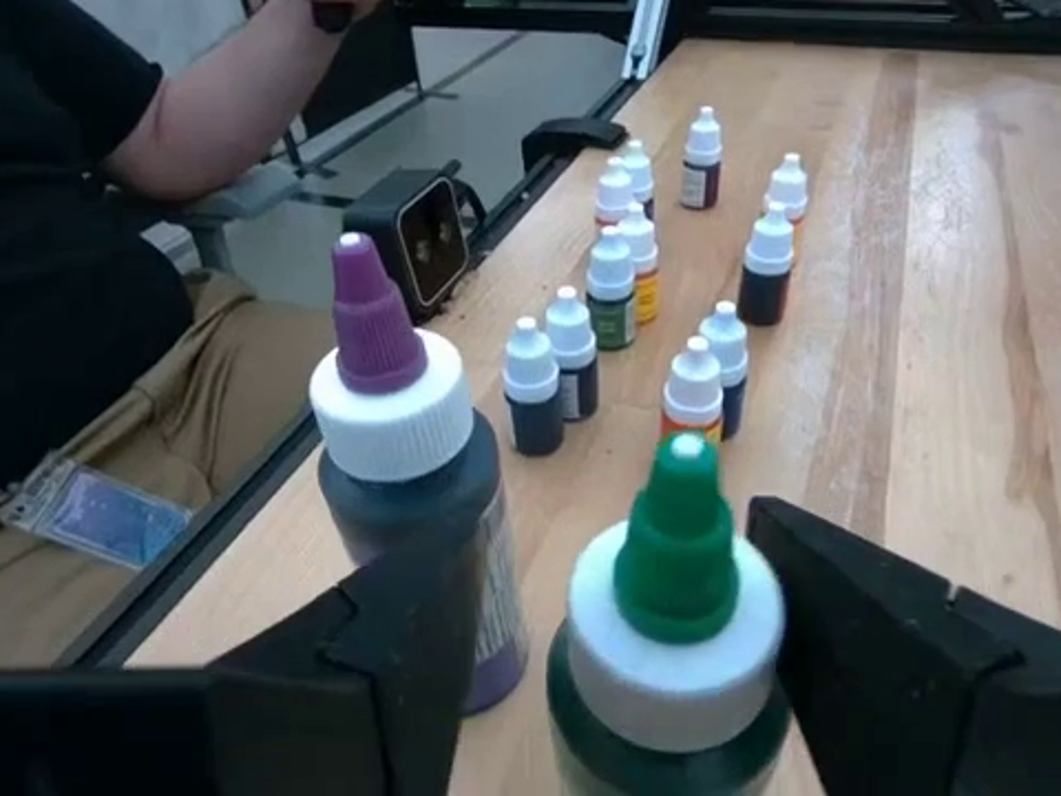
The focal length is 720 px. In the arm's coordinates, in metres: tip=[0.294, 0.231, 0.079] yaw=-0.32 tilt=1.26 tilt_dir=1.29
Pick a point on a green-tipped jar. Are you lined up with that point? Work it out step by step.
Green-tipped jar: pixel (675, 631)
Spot straight below the gripper: (635, 780)
Offset right in the picture ≈ 0.006 m
Offset up in the picture ≈ -0.023 m (measured in the arm's xy plane; from this camera angle, the point appears above the landing spot)
Picture right, in the arm's axes = (cos(yaw), sin(yaw)) = (cos(-0.32), sin(-0.32)) = (0.949, -0.315)
Picture up, in the arm's axes = (-sin(yaw), cos(yaw)) = (0.315, 0.949)
Move = offset right × picture right + offset up × picture up = 0.006 × (0.949, -0.315) + (-0.023) × (0.315, 0.949) = (-0.002, -0.024) m
Goal = tip + move = (0.294, 0.231) + (-0.002, -0.024) = (0.292, 0.207) m
Distance to move = √((-0.002)² + (-0.024)²) = 0.024 m
Lined up (within 0.02 m)? 0.024 ≥ 0.02, so no
